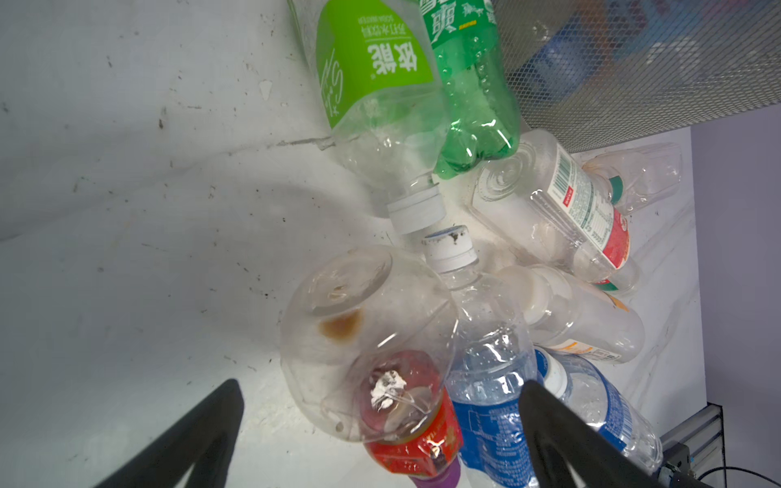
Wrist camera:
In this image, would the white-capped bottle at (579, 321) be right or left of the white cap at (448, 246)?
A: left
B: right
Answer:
B
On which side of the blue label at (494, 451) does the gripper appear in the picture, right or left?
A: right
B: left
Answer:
B
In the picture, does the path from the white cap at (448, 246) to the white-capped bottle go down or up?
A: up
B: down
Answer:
B
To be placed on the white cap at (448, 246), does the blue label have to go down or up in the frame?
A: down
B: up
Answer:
B
